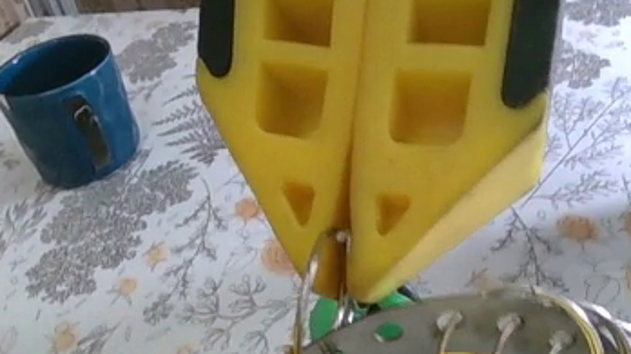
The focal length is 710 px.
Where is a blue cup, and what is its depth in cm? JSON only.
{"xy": [82, 138], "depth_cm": 49.5}
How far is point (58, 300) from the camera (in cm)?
43.2
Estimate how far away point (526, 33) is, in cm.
8.9
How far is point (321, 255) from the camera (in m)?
0.100
